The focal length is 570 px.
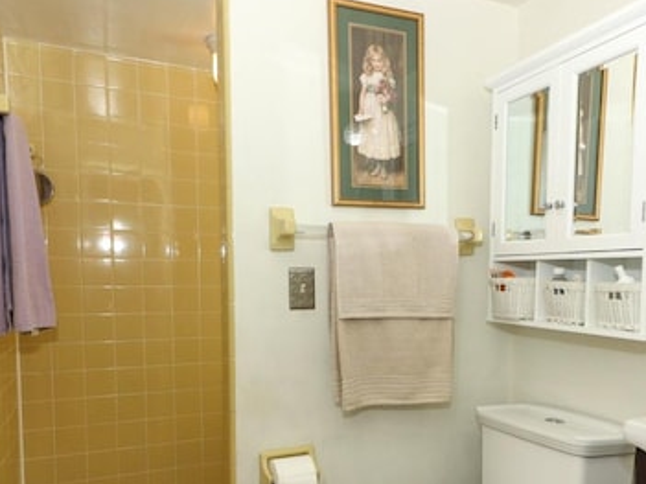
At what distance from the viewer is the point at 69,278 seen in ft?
7.65

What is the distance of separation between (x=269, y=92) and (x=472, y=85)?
26.9 inches

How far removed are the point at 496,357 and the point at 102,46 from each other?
74.7 inches

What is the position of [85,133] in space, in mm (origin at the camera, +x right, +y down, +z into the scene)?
(-910, -409, 2371)

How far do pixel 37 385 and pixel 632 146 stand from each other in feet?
7.30

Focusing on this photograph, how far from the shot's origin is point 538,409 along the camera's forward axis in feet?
5.59

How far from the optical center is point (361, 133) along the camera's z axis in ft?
5.81

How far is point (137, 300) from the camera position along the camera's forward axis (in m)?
2.40

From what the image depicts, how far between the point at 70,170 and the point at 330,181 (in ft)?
3.80

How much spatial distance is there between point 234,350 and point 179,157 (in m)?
1.12

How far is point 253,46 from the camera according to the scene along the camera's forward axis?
170cm

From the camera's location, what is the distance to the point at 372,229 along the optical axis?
1.68 m

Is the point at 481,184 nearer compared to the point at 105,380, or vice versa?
the point at 481,184

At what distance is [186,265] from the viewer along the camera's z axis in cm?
248

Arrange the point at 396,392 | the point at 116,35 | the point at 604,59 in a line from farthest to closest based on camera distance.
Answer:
the point at 116,35, the point at 396,392, the point at 604,59

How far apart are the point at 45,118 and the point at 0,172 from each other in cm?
56

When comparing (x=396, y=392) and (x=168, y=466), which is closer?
(x=396, y=392)

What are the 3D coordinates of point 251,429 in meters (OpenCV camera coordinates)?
(-0.21, 0.56, 1.65)

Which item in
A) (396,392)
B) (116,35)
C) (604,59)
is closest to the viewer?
(604,59)

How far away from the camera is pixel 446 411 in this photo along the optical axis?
1837 mm

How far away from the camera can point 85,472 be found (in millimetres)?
2310

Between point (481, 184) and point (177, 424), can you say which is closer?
point (481, 184)

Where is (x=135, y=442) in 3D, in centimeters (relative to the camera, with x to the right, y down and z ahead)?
(-78, 84, 238)
